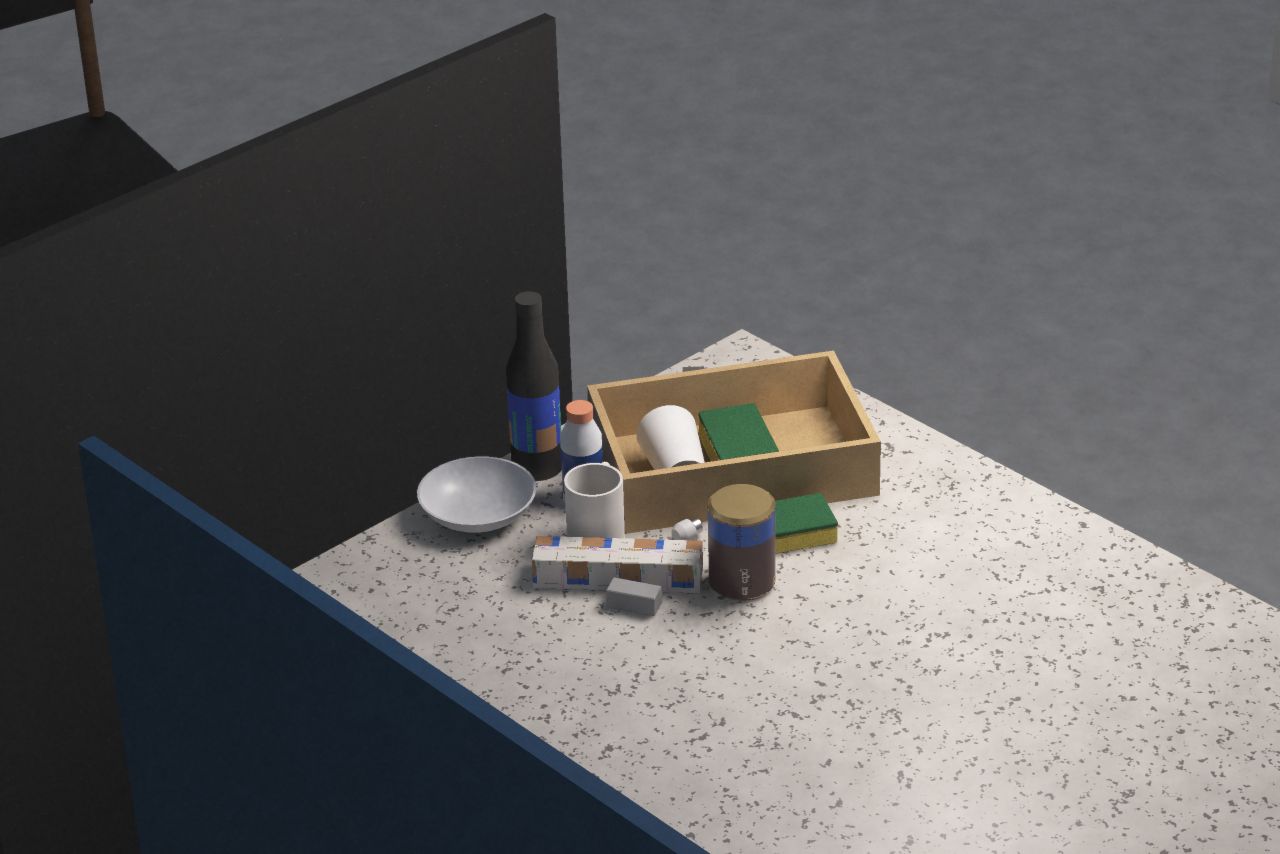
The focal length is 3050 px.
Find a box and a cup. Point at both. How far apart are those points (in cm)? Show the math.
Box: at (616, 561), depth ~ 334.6 cm
Cup: at (669, 438), depth ~ 349.5 cm
Difference across the image ~ 14.7 cm
Depth difference = 349.5 - 334.6 = 14.9 cm
Straight-line distance = sqrt(difference across the image**2 + depth difference**2) = sqrt(14.7**2 + 14.9**2) = 20.9 cm
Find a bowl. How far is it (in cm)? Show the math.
Location: (476, 493)
Edge pixels: (417, 494), (534, 494)
Apparent size = 534 - 417 = 117 px
Real size ~ 13.4 cm
Depth = focal length * real size / apparent size = 3050 * 13.4 / 117 = 349.3 cm
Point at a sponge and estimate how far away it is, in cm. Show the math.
Location: (804, 523)
Edge pixels: (776, 527), (834, 516)
Apparent size = sqrt((834 - 776)**2 + (527 - 516)**2) = 59 px
Real size ~ 6.6 cm
Depth = focal length * real size / apparent size = 3050 * 6.6 / 59 = 341.2 cm
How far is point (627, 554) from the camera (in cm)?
335.7
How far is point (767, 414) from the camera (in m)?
3.65
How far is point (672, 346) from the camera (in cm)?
551.0
